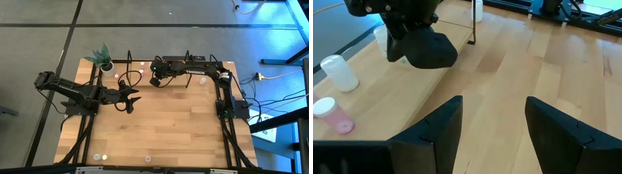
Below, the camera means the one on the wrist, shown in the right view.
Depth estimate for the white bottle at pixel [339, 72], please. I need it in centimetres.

about 30.7 centimetres

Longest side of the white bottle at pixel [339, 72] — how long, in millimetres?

about 66 millimetres

